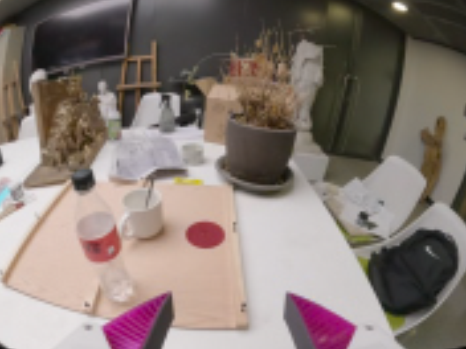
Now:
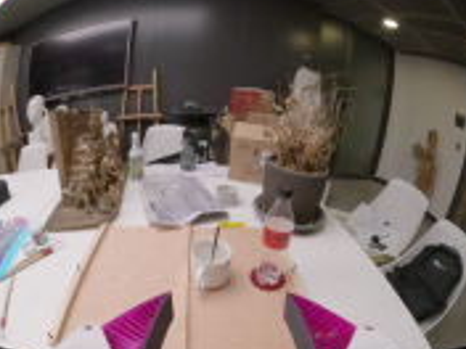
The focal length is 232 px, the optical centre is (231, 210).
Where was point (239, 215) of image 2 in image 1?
[200, 173]
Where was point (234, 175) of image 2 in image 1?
[210, 137]
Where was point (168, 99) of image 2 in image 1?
[167, 68]
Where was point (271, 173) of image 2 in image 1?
[231, 129]
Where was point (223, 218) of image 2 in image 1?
[182, 174]
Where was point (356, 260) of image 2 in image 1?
[320, 228]
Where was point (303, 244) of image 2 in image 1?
[261, 205]
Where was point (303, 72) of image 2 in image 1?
[304, 45]
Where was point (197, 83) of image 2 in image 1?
[196, 53]
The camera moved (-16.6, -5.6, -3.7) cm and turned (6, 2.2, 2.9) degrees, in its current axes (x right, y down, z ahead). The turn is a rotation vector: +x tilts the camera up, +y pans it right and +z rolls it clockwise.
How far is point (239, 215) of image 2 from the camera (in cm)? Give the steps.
Match in image 1: (200, 173)
Lens distortion: small
Corrected for the turn = (200, 173) rotated by (-6, -2.2, -2.9) degrees = (190, 199)
Parallax in x = 190 - 239 = -49 px
Pixels from centre = 190 - 231 = -41 px
Depth = (focal length * move right - pixels from centre * move ahead) / parallax = (232 * (-16.6) - (-41) * (-3.7)) / (-49) = (-3851.2 - 151.7) / (-49) = -4002.9 / (-49) = 81.7 cm
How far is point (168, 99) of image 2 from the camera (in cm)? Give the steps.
Match in image 1: (167, 68)
Lens distortion: too large to triangulate
Estimated depth: about 233.1 cm
